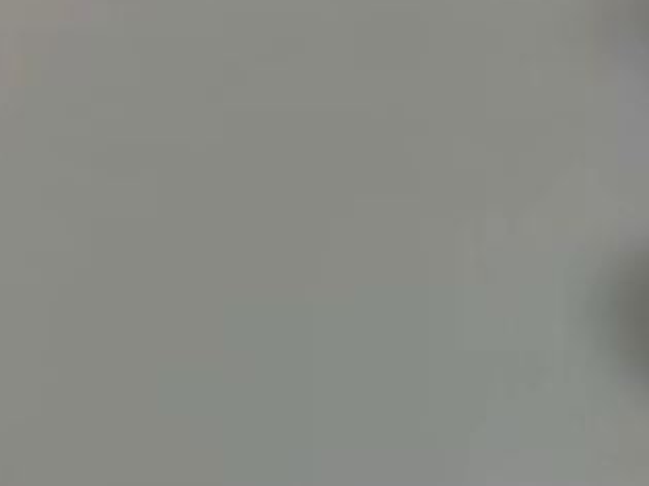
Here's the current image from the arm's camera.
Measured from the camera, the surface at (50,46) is 50.6 centimeters away.
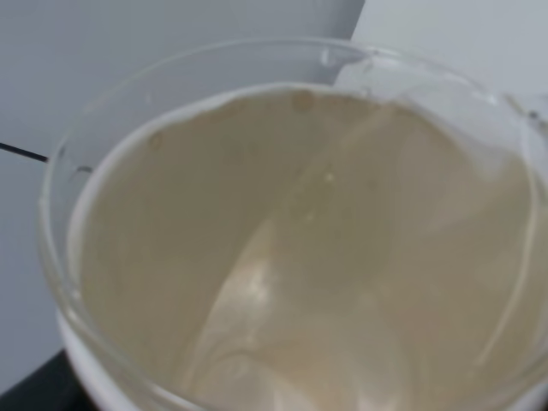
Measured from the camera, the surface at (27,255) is 44.4 centimeters away.
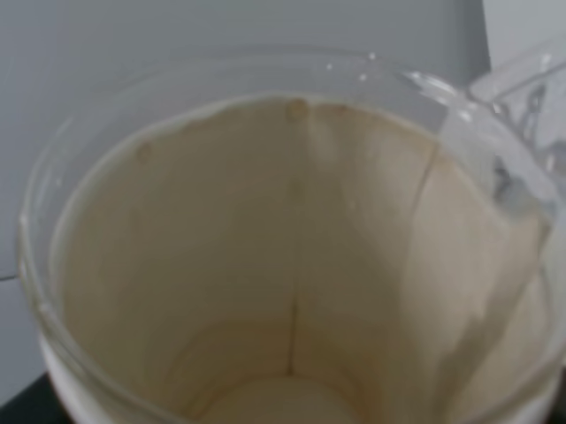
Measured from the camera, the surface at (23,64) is 36.3 centimeters away.
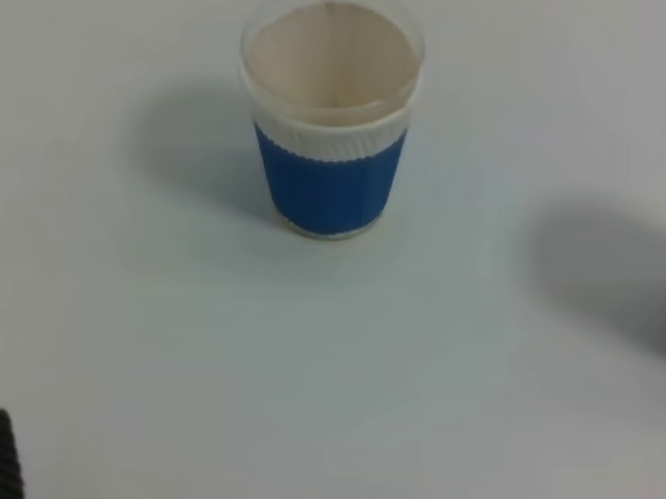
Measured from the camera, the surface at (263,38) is 35.8 centimeters away.
